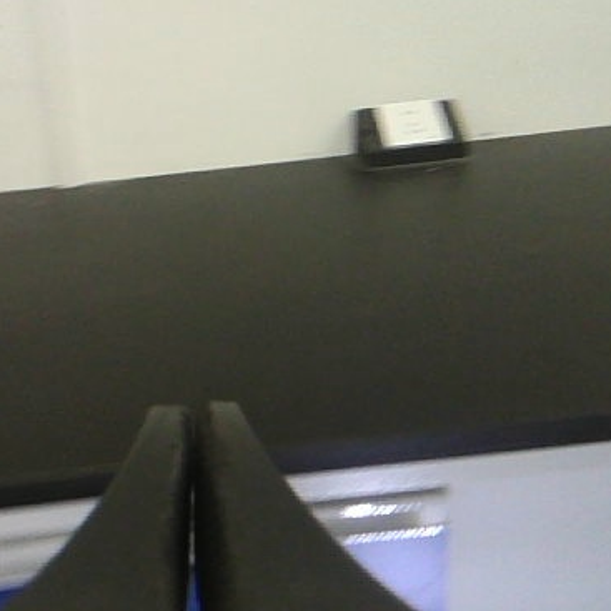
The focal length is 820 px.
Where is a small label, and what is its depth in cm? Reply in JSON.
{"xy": [412, 124], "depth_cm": 116.2}
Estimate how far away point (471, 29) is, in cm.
116.2
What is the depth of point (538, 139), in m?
1.163
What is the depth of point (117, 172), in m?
1.218
